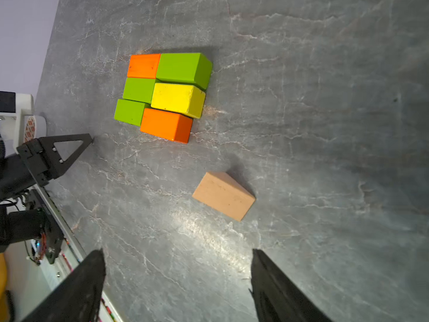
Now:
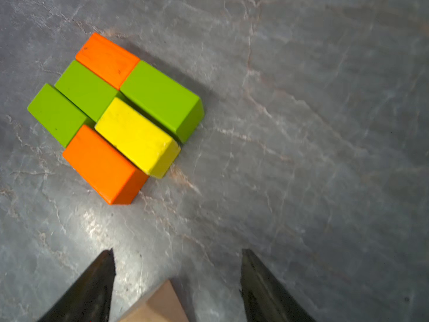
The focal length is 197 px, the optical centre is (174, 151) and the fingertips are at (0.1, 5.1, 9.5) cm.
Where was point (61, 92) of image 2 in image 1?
[127, 99]
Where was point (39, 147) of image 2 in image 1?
[127, 141]
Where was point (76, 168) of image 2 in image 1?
[149, 132]
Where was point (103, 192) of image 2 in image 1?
[168, 136]
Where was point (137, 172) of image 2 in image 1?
[181, 116]
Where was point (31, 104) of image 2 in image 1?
[115, 114]
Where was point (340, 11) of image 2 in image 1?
out of view
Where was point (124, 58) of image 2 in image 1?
[152, 58]
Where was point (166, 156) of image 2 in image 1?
[195, 98]
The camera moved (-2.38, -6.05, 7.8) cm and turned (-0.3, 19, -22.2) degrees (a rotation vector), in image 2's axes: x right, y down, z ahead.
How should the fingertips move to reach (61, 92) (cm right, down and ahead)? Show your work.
Match in image 1: (127, 99)
Lens distortion: small
Without the rotation = (127, 99) rotated by (0.3, -19, 22.2) degrees = (79, 62)
Shift in y = 62 - 92 = -30 px
Pixels from centre = 62 - 151 = -89 px
Depth = (focal length · move down - pixels from centre · move ahead) / shift = (197 · (-6.05) - (-89) · 7.8) / (-30) = (-1191.85 - (-694.2)) / (-30) = -497.65 / (-30) = 16.6 cm
Right of the camera ≈ -9.5 cm
Down from the camera ≈ -4.6 cm
Offset = (right, down, depth) - fingertips = (-9.5, -4.6, 16.6) - (0.1, 5.1, 9.5) = (-9.6, -9.7, 7.1) cm
Between the fingers? no
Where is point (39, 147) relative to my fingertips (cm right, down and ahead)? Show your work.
Match in image 1: (127, 141)
Lens distortion: small
Without the rotation = (127, 141) rotated by (0.3, -19, 22.2) degrees = (60, 105)
Shift in y = 105 - 147 = -42 px
Pixels from centre = 105 - 151 = -46 px
Depth = (focal length · move down - pixels from centre · move ahead) / shift = (197 · (-6.05) - (-46) · 7.8) / (-42) = (-1191.85 - (-358.8)) / (-42) = -833.05 / (-42) = 19.8 cm
Right of the camera = (x - centre x) · depth / focal length = (39 - 174) · 19.8 / 197 = -13.6 cm
Down from the camera = (y - centre y) · depth / focal length = (147 - 151) · 19.8 / 197 = -0.4 cm
Offset = (right, down, depth) - fingertips = (-13.6, -0.4, 19.8) - (0.1, 5.1, 9.5) = (-13.7, -5.5, 10.3) cm
Between the fingers? no
